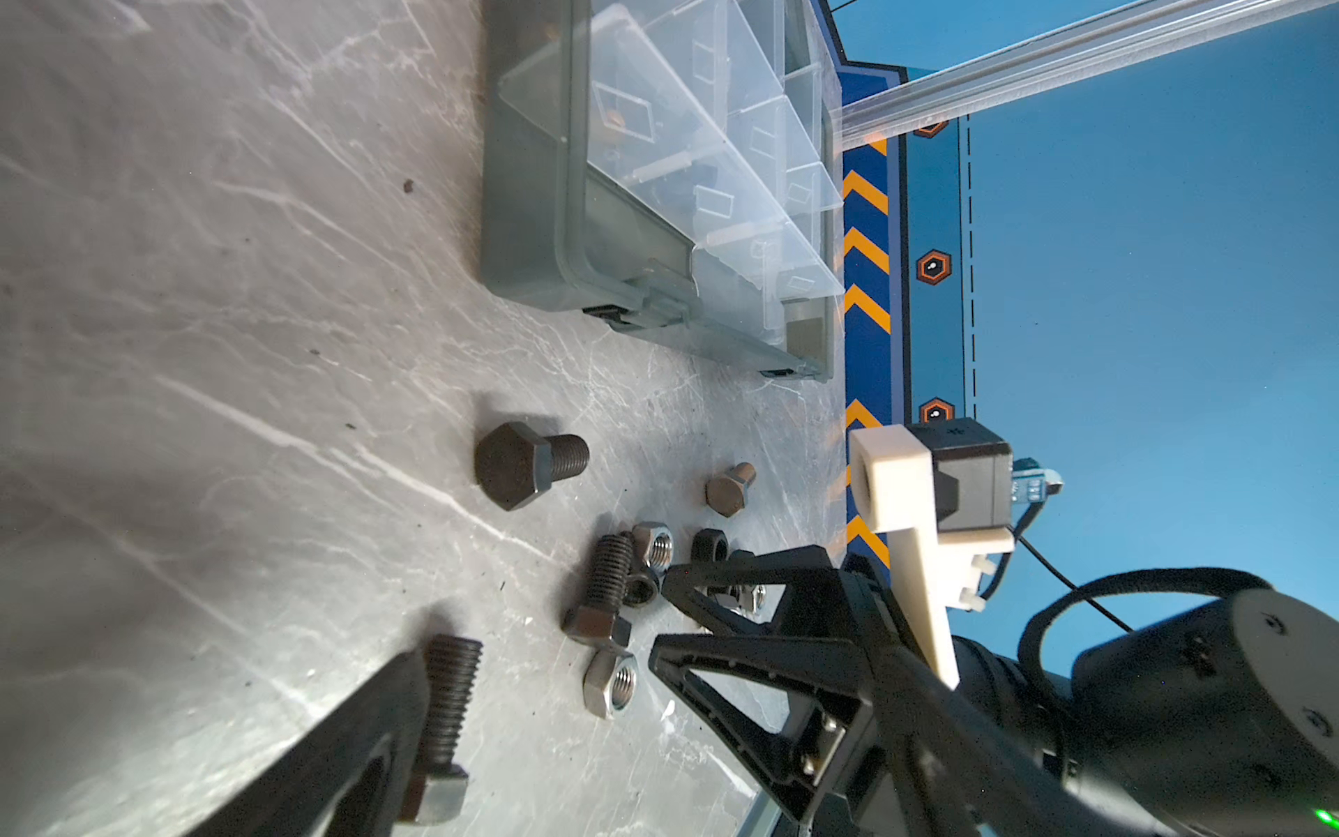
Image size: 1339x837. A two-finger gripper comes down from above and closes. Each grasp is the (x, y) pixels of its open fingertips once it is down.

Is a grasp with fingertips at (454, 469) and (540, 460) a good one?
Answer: Yes

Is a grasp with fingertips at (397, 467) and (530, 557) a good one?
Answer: No

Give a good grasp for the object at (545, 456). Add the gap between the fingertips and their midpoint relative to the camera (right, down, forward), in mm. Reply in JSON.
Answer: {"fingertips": [[432, 407], [553, 501]], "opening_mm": 58, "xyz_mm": [-51, 16, 158]}

